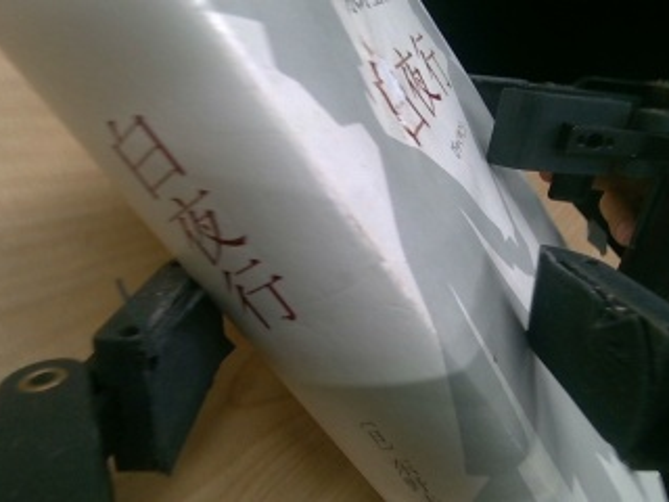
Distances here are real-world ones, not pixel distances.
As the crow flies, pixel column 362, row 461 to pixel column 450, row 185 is 5.9 cm.
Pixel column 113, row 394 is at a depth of 6.4 cm.
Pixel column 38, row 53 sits 6.2 cm from the camera.
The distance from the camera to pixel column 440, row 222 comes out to 8.7 cm.
